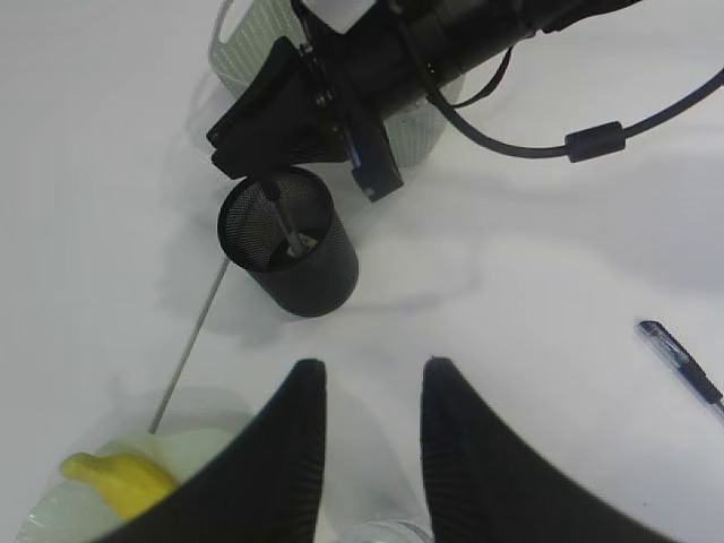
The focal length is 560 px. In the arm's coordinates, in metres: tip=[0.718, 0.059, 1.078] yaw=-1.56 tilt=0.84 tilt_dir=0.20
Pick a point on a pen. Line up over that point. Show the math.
Pen: at (660, 338)
Where the gripper would land: (457, 485)
Gap right in the image ~ 0.149 m
Gap up in the image ~ 0.096 m
Image right, in the arm's axes = (cos(yaw), sin(yaw)) = (cos(-1.56), sin(-1.56)) = (0.011, -1.000)
Image up, in the arm's axes = (-sin(yaw), cos(yaw)) = (1.000, 0.011)
Move = gap right * image right + gap up * image up = 0.149 * (0.011, -1.000) + 0.096 * (1.000, 0.011) = (0.098, -0.148) m
Goal = tip + move = (0.718, 0.059) + (0.098, -0.148) = (0.816, -0.089) m
Distance to move = sqrt(0.098**2 + (-0.148)**2) = 0.178 m
Lined up before moving (within 0.02 m)? 0.178 >= 0.02, so no
